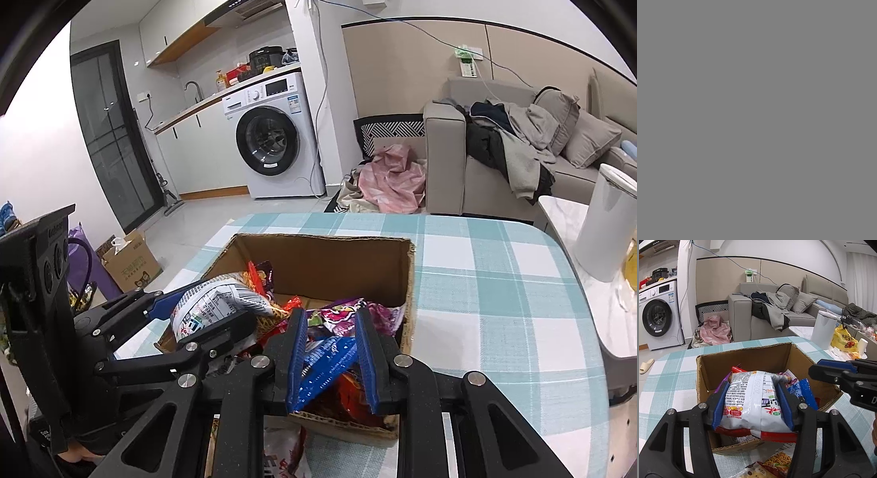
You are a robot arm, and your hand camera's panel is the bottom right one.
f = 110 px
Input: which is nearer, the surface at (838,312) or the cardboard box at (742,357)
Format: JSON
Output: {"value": "cardboard box at (742,357)"}
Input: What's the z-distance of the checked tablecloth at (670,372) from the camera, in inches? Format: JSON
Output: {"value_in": 13.5}
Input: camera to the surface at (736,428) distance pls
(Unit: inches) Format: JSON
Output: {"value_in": 3.1}
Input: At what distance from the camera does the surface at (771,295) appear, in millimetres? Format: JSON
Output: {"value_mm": 1942}
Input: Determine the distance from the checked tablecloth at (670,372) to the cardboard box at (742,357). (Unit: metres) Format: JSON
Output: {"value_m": 0.317}
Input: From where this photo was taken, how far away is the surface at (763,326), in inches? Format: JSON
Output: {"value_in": 70.1}
